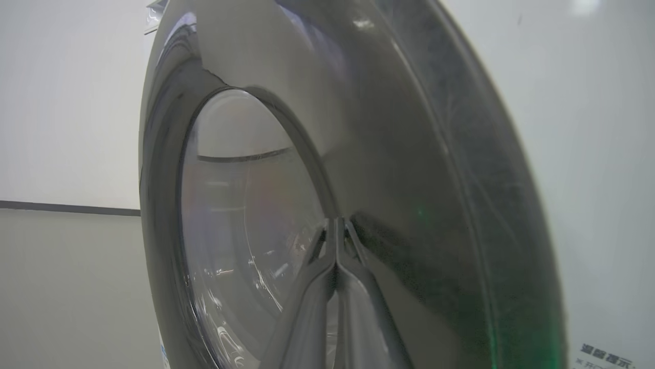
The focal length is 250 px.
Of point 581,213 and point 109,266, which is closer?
point 581,213

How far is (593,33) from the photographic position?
0.291 feet

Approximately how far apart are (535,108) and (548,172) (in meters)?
0.03

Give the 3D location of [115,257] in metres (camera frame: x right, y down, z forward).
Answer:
(-0.792, 0.273, 0.895)

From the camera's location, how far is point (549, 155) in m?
0.10

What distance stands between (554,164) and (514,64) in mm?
45

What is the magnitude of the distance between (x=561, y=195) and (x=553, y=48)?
2.35 inches

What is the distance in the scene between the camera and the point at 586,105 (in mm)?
92

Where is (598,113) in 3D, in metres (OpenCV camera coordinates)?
(0.103, -0.027, 0.090)

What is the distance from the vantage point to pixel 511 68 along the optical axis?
4.11 inches

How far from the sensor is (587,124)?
92mm

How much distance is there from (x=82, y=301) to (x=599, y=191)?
3.497 feet

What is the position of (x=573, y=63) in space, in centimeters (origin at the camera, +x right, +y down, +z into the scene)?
(9.7, -4.8, 9.3)

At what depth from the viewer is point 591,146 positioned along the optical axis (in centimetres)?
9.2

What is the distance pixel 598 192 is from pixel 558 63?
0.176 feet

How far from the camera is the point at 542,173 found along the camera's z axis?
0.10 m

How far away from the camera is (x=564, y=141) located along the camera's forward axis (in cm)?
9.7

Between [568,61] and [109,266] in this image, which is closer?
[568,61]

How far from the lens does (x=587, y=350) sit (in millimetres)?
95
